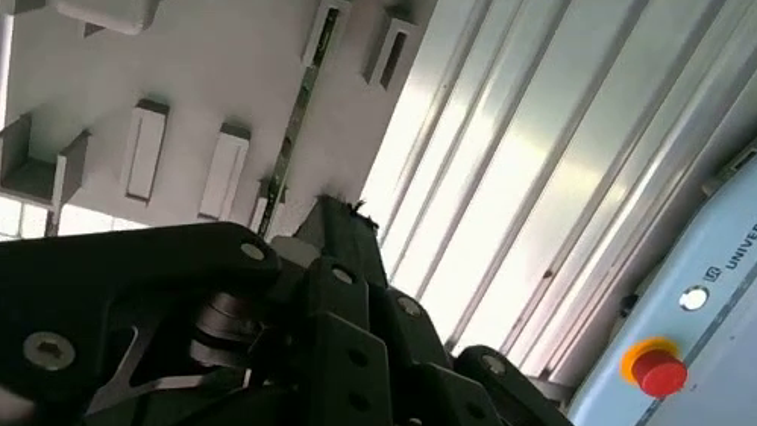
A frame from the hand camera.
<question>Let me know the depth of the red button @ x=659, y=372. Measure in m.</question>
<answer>The camera is 0.364 metres from the red button @ x=659, y=372.</answer>
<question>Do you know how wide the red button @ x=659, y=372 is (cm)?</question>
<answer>Something like 3.1 centimetres.</answer>
